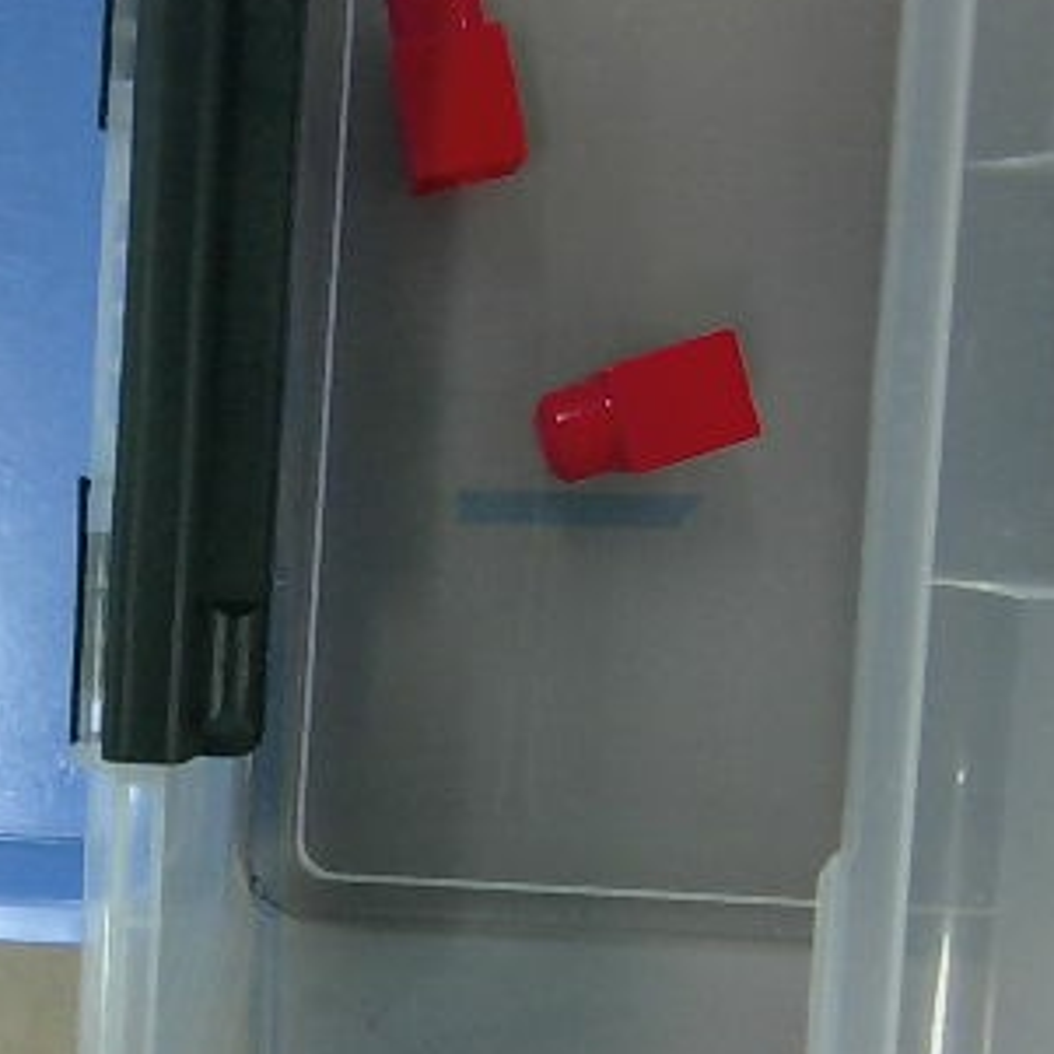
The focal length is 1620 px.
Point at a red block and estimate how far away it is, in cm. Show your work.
Pixel: (667, 407)
Endpoints: (544, 444), (749, 381)
Span in the image = sqrt((749 - 544)^2 + (444 - 381)^2) = 214 px
Physical span: about 5.9 cm
Depth = focal length * physical span / span in the image = 1620 * 5.9 / 214 = 44.7 cm
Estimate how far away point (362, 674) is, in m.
0.491
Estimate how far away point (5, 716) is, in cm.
49.1
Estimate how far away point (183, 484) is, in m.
0.314
